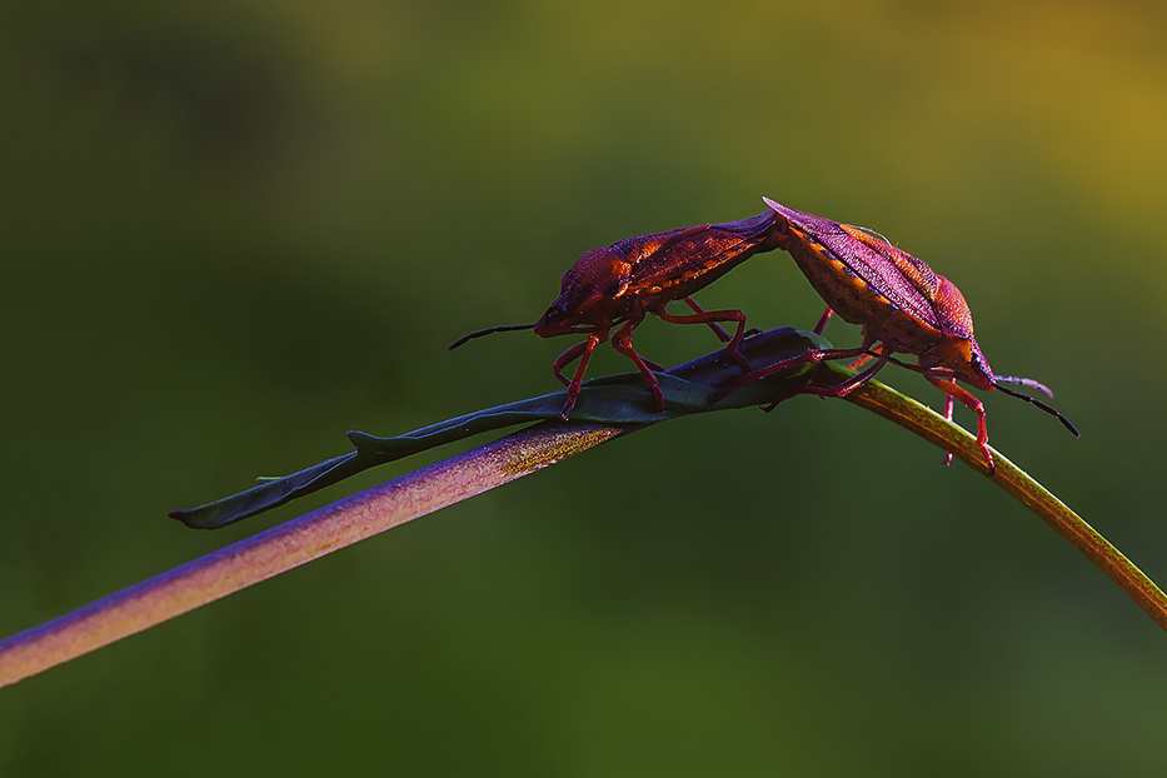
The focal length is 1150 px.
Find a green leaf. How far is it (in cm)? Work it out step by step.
Pixel: (545, 408)
Edges: (175, 513), (826, 348)
Span in pixels = sqrt((826 - 175)**2 + (513 - 348)**2) = 672 px
Actual span ~ 2.9 cm
Depth = focal length * actual span / span in pixels = 1150 * 2.9 / 672 = 5.0 cm
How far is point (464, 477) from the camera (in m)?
0.047
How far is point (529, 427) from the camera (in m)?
0.050
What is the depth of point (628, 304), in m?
0.058
